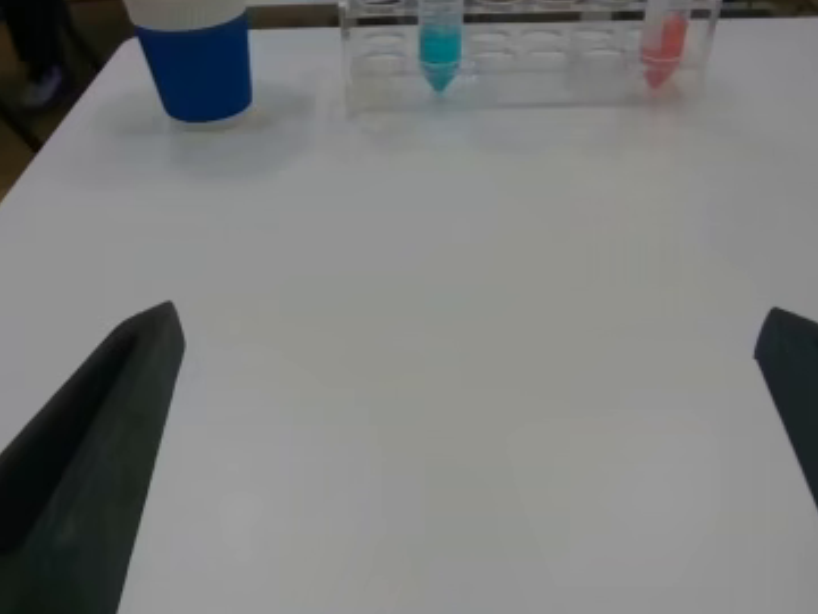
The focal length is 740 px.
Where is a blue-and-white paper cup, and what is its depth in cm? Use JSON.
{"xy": [194, 89], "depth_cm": 46.2}
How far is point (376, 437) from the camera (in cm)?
29.1
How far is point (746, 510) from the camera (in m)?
0.264
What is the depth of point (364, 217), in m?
0.406
